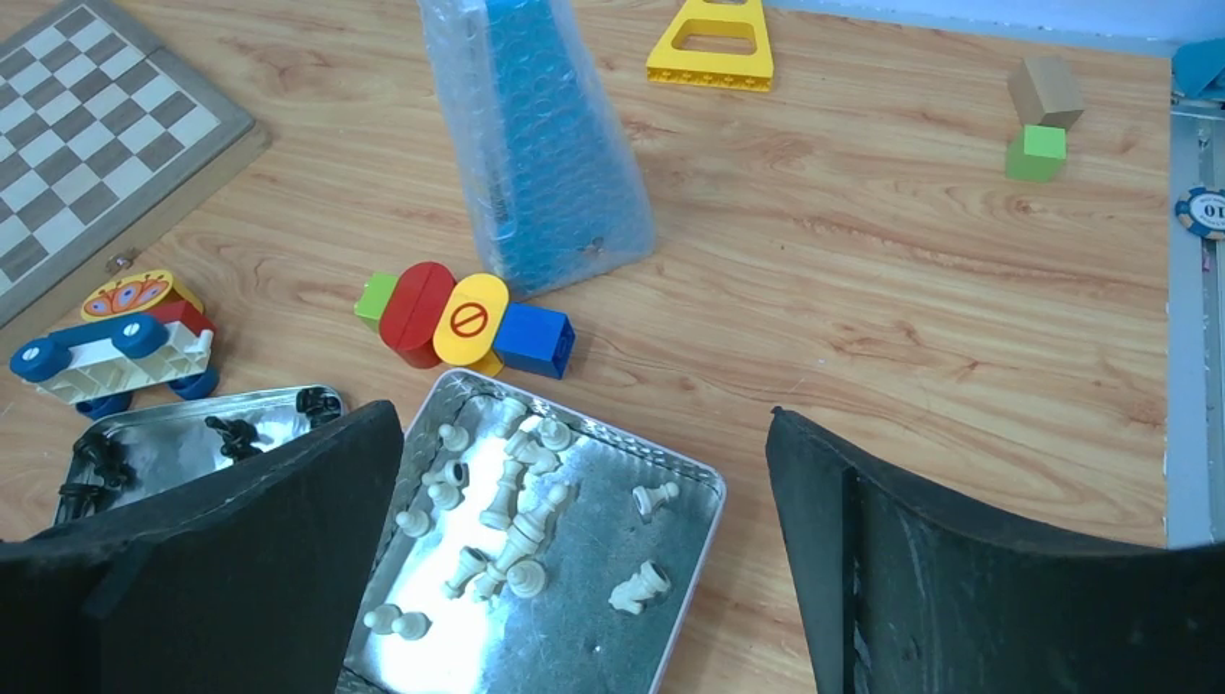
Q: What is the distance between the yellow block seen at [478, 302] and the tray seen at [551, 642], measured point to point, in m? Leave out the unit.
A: 0.200
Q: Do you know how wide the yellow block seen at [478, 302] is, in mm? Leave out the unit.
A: 37
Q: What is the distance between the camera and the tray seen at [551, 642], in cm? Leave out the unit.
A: 33.0
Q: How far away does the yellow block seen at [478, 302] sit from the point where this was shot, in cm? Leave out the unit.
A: 38.7
